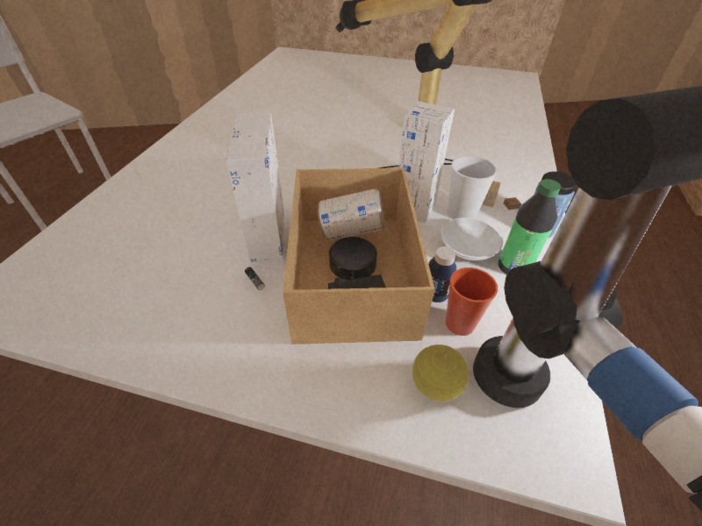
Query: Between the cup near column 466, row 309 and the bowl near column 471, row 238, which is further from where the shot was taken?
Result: The bowl.
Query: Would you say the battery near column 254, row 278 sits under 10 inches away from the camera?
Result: No.
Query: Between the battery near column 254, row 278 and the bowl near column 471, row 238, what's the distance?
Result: 16.5 inches.
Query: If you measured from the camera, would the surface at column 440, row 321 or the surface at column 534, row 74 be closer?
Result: The surface at column 440, row 321.
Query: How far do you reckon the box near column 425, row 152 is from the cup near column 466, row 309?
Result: 12.0 inches.
